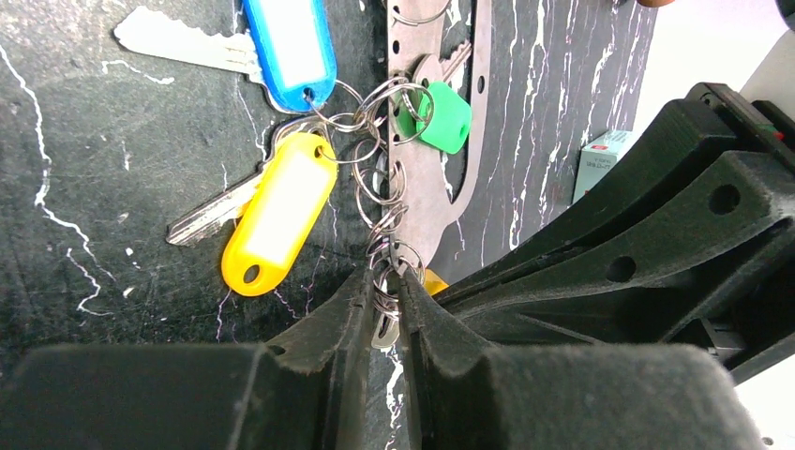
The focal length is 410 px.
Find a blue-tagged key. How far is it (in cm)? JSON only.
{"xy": [282, 55], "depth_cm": 10.0}
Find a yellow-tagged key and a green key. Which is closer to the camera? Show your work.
Yellow-tagged key: at (299, 178), depth ≈ 11.4 cm
Green key: at (445, 135), depth ≈ 16.3 cm
Comparison: 11.4 < 16.3
Answer: yellow-tagged key
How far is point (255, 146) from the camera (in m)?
0.105
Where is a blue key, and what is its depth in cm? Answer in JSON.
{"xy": [288, 22], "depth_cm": 9.9}
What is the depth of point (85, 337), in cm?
8.4
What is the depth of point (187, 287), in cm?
9.9
